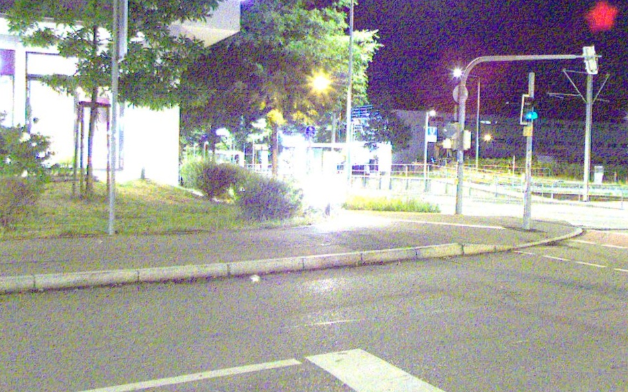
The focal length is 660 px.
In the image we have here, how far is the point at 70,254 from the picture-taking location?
783 cm

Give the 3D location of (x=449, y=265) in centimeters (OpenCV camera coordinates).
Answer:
(186, 91, 916)

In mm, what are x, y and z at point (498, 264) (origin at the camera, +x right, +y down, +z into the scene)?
(2573, 910, 9237)

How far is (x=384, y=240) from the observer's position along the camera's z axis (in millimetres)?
10036

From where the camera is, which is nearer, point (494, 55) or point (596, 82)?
point (494, 55)

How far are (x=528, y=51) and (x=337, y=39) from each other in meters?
11.8

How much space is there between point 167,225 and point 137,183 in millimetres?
6826

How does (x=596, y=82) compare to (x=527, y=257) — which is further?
(x=596, y=82)

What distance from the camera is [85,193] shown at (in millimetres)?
14082

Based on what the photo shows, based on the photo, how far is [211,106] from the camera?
136ft

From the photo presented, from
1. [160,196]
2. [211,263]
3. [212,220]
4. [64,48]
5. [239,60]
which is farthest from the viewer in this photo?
[239,60]

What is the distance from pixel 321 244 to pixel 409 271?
1.59 meters

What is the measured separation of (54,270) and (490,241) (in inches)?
285

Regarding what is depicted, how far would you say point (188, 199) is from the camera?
16194 mm

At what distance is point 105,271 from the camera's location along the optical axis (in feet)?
23.8

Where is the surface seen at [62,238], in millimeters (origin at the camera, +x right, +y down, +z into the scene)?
(-3284, 528, 8676)

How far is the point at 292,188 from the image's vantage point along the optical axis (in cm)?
1298

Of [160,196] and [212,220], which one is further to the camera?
[160,196]

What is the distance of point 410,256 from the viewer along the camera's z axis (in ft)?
31.5

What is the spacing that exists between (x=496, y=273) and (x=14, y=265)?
577cm

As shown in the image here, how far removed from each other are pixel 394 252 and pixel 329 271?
1856 millimetres

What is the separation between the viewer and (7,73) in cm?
1937

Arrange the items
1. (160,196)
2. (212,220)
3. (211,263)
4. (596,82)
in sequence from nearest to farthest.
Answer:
(211,263), (212,220), (160,196), (596,82)
